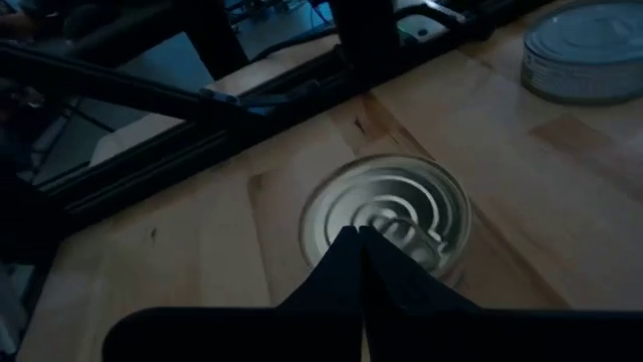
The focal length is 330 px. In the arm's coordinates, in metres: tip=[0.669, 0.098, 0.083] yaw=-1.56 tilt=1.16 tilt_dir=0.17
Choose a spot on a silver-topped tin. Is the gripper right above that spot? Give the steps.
Silver-topped tin: pixel (387, 217)
Spot straight below the gripper: (405, 328)
Offset right in the image ≈ 0.006 m (measured in the arm's xy plane; from this camera angle, the point appears left of the landing spot)
Offset up in the image ≈ 0.037 m
Image right, in the arm's axes = (cos(yaw), sin(yaw)) = (cos(-1.56), sin(-1.56)) = (0.011, -1.000)
Image up, in the arm's axes = (-sin(yaw), cos(yaw)) = (1.000, 0.011)
Move = offset right · image right + offset up · image up = 0.006 · (0.011, -1.000) + 0.037 · (1.000, 0.011) = (0.037, -0.006) m
New position = tip + move = (0.669, 0.098) + (0.037, -0.006) = (0.706, 0.092) m
Distance to move = √(0.037² + (-0.006)²) = 0.037 m
Lined up (within 0.02 m)? 0.037 ≥ 0.02, so no
